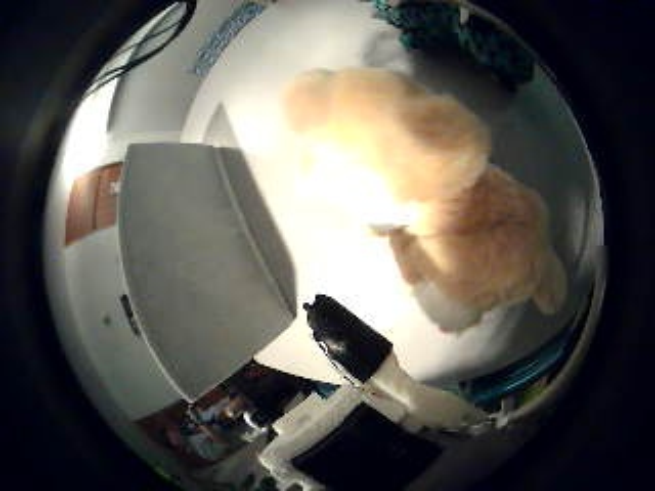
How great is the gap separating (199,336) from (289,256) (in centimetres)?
12.8

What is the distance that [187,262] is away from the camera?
0.125 meters

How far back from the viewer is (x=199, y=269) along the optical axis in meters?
0.133

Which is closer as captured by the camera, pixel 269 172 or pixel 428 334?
pixel 428 334

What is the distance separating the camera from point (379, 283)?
12.5cm

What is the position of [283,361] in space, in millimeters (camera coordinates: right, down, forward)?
(-88, 255, 270)

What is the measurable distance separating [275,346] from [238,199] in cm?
28.3

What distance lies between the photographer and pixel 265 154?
0.522 feet

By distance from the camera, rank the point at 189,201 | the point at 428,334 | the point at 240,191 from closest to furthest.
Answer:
the point at 428,334, the point at 189,201, the point at 240,191

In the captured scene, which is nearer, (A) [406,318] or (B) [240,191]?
(A) [406,318]

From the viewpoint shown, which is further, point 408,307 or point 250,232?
point 250,232

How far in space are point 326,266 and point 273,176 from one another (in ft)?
0.375

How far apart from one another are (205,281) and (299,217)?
4.75 inches

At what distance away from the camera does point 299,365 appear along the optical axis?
238mm

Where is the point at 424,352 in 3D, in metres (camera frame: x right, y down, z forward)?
(0.099, 0.111, 0.114)

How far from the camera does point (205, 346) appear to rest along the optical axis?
104mm

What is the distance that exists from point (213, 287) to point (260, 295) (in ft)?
0.186

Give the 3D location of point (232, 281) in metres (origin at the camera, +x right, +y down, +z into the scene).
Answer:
(-0.104, 0.045, 0.156)

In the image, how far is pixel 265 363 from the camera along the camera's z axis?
13.22 inches

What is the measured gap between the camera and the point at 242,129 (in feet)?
0.566

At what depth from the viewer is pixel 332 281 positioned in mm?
151

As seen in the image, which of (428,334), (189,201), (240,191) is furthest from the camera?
(240,191)

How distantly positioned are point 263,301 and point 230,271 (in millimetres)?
53
